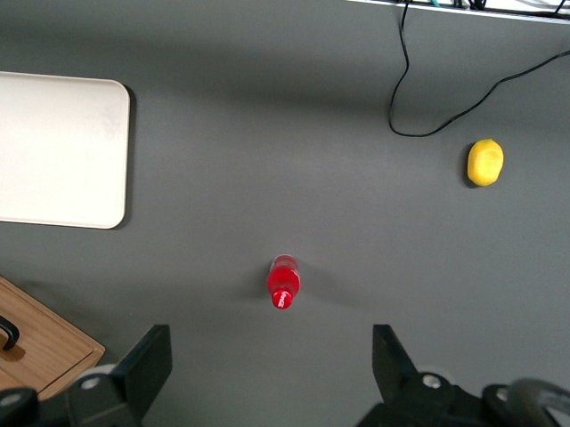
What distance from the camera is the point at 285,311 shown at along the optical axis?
649 mm

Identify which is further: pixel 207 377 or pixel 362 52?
pixel 207 377

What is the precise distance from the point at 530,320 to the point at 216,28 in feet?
2.63

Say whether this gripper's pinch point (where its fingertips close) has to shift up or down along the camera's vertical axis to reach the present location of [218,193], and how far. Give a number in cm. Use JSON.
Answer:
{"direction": "up", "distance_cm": 9.1}

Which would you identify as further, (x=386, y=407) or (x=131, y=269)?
(x=131, y=269)

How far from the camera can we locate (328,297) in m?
0.65

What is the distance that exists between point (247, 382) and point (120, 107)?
56.9 centimetres

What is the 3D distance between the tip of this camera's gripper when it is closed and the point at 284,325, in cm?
52.0

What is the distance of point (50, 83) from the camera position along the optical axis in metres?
0.62

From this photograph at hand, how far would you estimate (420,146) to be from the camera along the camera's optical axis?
62.9 centimetres

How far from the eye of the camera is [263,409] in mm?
662

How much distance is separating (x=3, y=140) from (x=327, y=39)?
2.030 ft

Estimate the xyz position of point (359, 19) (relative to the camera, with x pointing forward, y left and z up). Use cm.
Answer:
(61.3, -12.6, 35.1)

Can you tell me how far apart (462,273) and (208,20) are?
2.167 ft

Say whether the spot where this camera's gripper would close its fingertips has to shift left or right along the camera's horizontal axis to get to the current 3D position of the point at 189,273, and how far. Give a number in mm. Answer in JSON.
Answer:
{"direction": "left", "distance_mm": 178}

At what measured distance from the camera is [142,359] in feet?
0.38

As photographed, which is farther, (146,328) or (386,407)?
(146,328)

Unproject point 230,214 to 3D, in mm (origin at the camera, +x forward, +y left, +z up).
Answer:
(635, 109, -2)

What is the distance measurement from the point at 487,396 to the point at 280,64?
2.032 feet

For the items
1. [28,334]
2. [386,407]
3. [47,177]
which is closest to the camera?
[386,407]

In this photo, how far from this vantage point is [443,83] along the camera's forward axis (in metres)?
0.62

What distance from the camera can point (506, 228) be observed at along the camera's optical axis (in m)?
0.64

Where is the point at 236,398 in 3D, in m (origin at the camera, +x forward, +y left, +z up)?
(0.660, 0.103, -0.359)

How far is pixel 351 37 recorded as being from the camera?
2.018 ft

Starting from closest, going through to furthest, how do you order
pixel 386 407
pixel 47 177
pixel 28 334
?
1. pixel 386 407
2. pixel 28 334
3. pixel 47 177

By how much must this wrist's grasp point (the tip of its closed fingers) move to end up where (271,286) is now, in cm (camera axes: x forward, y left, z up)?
(34.7, 1.7, -5.3)

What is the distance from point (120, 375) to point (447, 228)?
63.8 cm
